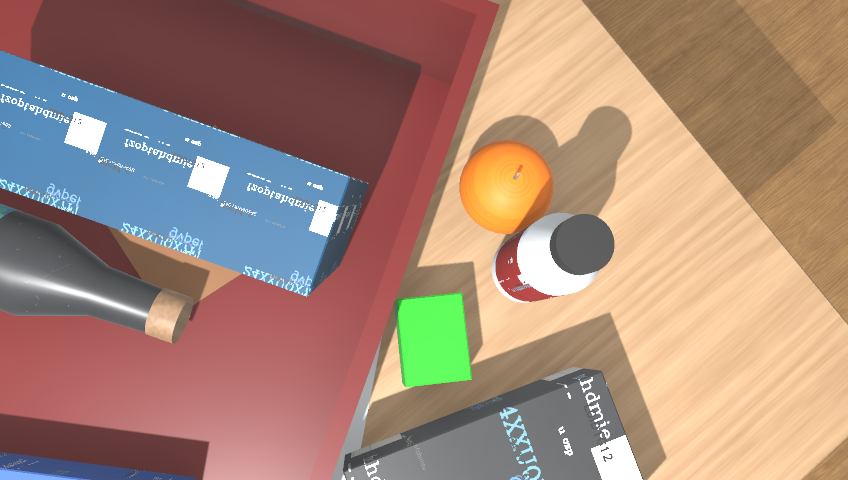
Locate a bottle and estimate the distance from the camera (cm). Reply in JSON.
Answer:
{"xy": [552, 257], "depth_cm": 39.3}

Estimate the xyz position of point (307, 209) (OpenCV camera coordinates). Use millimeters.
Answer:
(-54, -14, 354)

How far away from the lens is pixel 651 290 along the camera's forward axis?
0.53m

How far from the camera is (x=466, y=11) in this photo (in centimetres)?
42.0

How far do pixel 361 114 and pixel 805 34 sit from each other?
138.2 cm

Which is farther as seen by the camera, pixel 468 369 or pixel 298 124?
pixel 298 124

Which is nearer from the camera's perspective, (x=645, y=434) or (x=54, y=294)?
(x=54, y=294)

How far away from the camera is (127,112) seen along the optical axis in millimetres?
350

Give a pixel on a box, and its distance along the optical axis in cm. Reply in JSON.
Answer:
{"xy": [172, 178], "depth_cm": 35.2}

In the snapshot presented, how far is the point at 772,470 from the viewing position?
521 millimetres

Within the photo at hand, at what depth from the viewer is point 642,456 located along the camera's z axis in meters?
0.52

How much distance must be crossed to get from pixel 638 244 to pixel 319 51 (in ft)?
0.85

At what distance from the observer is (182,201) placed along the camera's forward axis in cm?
35.3

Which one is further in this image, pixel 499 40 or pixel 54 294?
pixel 499 40

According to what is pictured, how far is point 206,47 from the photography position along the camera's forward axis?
0.52m

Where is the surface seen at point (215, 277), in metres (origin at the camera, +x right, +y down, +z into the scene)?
(-0.137, 0.025, 0.502)

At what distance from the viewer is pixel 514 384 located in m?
0.51

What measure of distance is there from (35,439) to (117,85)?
0.23 metres

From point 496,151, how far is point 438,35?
3.14 inches
